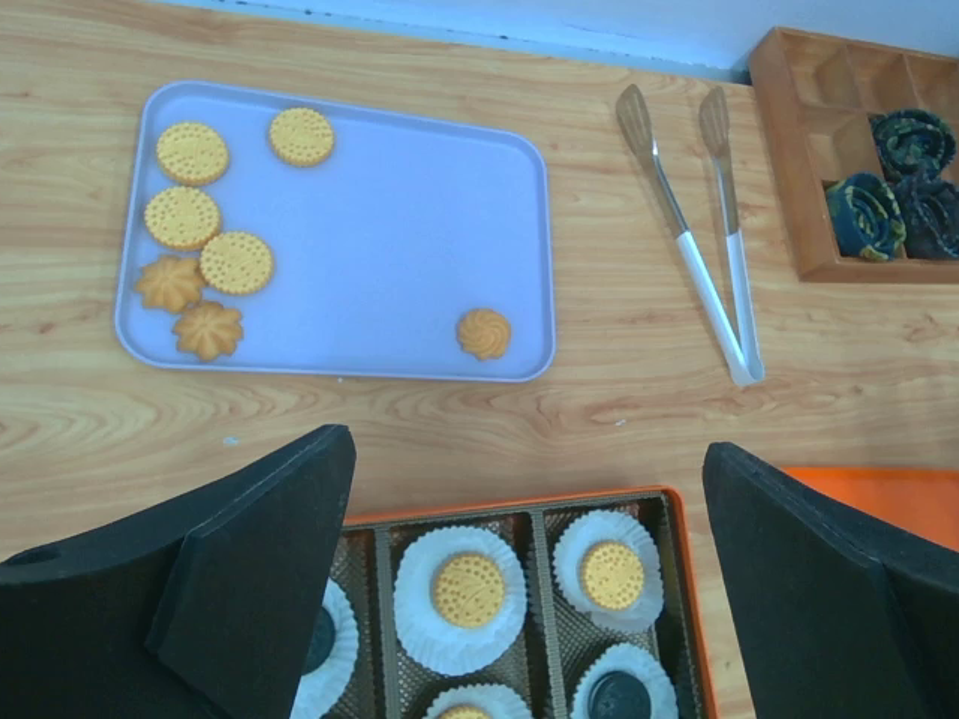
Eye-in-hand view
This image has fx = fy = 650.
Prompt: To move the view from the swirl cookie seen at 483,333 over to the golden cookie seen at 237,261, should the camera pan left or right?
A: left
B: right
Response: A

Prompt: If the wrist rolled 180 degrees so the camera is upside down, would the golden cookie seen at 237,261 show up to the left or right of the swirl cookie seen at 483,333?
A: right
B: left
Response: A

